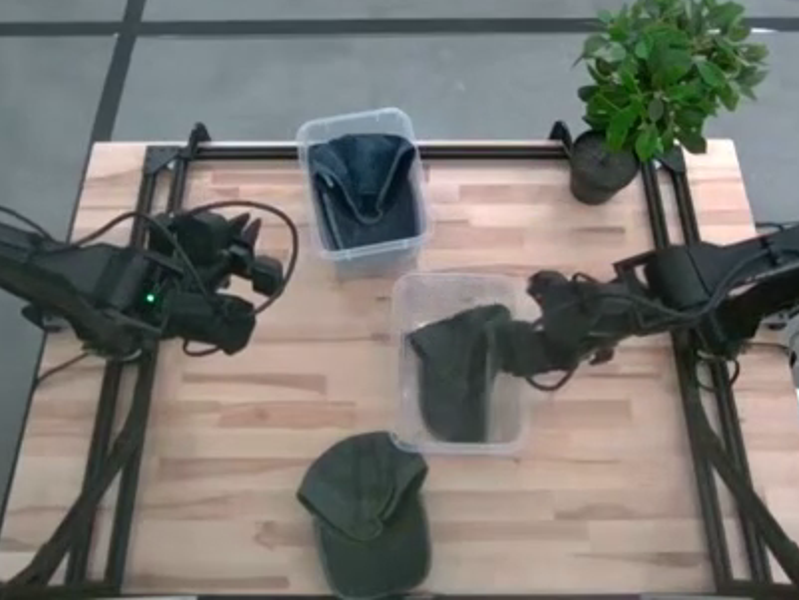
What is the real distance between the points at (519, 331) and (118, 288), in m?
0.426
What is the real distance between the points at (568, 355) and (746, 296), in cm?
30.5
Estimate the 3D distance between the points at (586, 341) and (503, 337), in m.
0.094
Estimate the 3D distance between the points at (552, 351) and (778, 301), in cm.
31.8
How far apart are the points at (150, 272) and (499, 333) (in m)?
0.384
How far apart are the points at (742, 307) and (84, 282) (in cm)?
82.0
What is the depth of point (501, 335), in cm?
71.7
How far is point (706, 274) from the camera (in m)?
0.635
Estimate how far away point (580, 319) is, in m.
0.630
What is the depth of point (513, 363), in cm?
70.2
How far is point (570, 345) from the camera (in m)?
0.727
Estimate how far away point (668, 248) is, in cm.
65.8
